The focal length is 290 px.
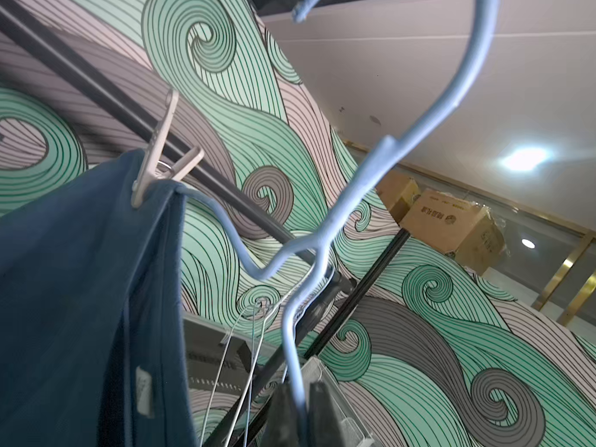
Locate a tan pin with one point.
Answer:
[153, 169]

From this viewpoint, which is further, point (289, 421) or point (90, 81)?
point (90, 81)

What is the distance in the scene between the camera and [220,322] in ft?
2.526

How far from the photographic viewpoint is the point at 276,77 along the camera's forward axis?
0.588m

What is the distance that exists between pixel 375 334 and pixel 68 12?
98.5cm

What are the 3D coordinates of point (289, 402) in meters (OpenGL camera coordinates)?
(-0.002, -0.046, -0.079)

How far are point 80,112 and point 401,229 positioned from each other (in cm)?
91.4

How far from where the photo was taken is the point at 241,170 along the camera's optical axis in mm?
627

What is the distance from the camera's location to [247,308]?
797 millimetres

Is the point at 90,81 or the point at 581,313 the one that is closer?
the point at 90,81

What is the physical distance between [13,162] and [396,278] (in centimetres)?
96.4

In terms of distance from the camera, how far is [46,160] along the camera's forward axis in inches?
17.84

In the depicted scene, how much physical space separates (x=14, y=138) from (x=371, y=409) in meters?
0.982

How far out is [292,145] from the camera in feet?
2.189

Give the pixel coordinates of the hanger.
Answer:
[339, 213]

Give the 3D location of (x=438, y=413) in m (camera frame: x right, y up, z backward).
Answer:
(0.364, -0.462, -0.749)

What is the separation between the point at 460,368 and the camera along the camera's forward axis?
30.04 inches

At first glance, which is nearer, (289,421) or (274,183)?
(289,421)

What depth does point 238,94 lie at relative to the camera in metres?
0.562
